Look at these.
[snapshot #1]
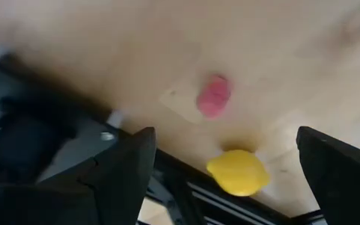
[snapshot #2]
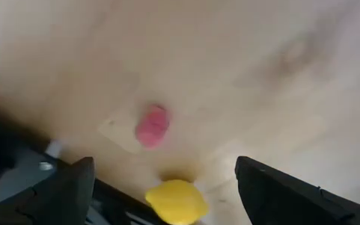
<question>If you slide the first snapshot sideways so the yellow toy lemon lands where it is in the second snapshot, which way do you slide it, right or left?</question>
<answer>Left</answer>
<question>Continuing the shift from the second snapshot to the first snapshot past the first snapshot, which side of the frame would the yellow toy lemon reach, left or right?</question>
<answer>Right</answer>
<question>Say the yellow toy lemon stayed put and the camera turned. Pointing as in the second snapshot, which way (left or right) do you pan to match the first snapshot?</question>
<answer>Left</answer>
